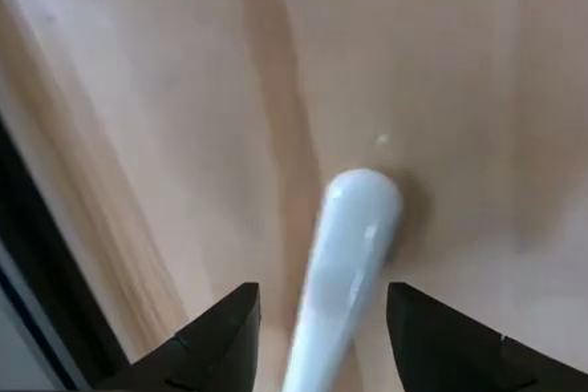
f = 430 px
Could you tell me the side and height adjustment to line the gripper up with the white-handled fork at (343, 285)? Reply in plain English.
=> Lining the jaws up with the white-handled fork at (343, 285) requires a translation of 3 mm right and 5 mm up.
